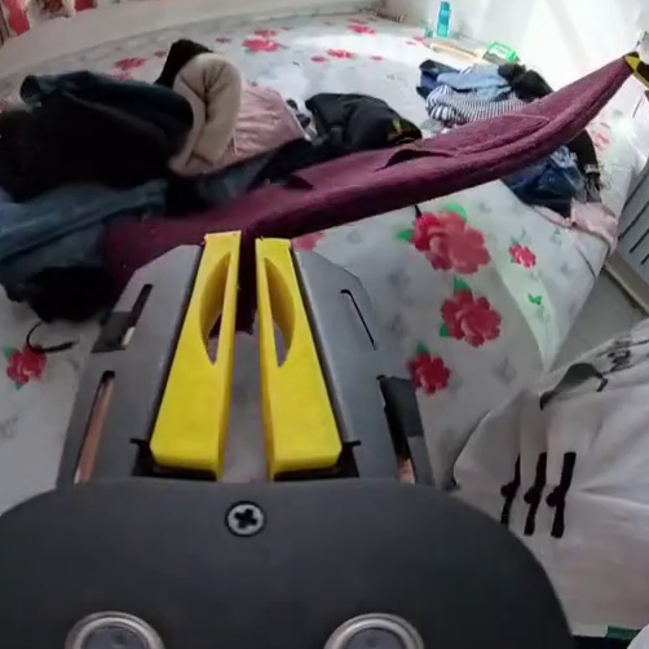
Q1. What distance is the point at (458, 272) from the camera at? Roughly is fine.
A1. 1.3 metres

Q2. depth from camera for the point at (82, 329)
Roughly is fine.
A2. 1.0 metres

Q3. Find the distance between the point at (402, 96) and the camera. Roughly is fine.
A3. 2.1 metres

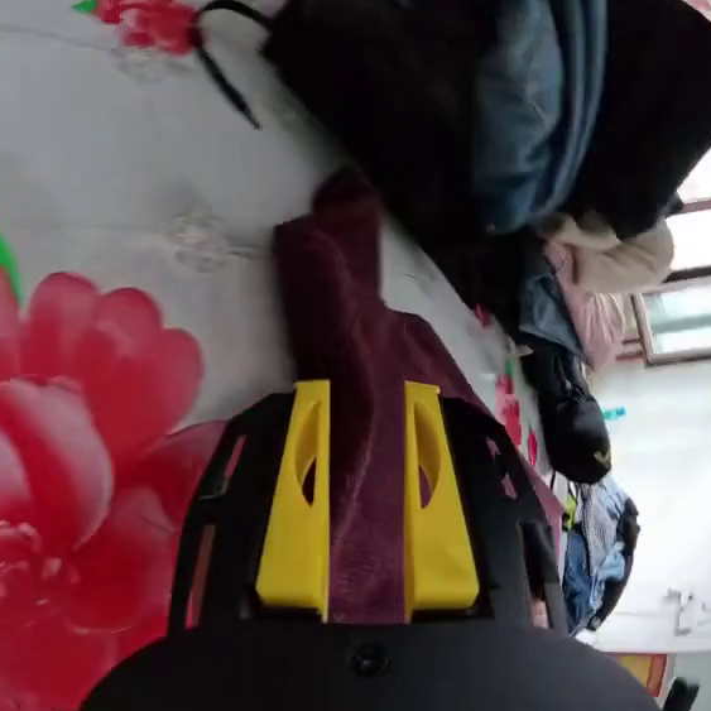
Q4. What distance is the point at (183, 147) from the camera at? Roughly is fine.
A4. 0.3 metres

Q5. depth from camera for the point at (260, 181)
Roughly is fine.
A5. 0.3 metres

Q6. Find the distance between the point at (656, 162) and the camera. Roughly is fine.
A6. 0.4 metres

